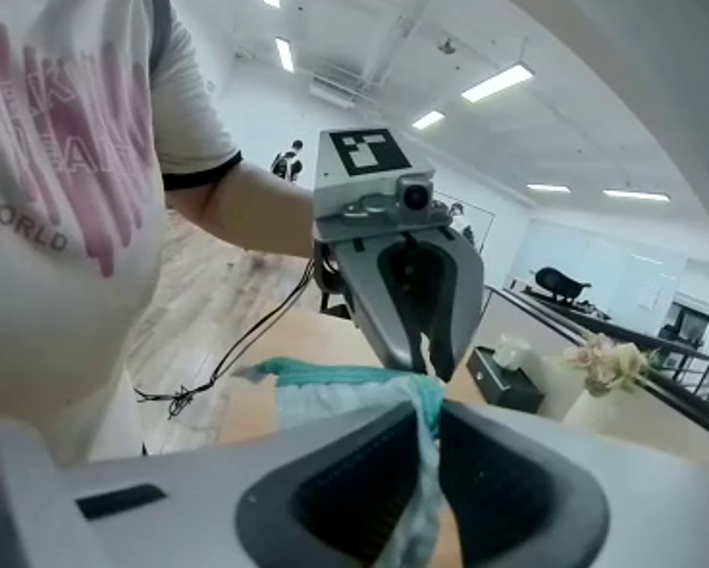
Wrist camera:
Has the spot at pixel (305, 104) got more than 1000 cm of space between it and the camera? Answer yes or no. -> no
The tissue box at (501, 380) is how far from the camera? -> 70 cm
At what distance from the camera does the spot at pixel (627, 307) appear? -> 323 cm
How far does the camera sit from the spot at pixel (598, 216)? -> 390 cm
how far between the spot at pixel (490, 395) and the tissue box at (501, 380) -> 5 cm
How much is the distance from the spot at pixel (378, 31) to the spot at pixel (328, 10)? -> 73 cm
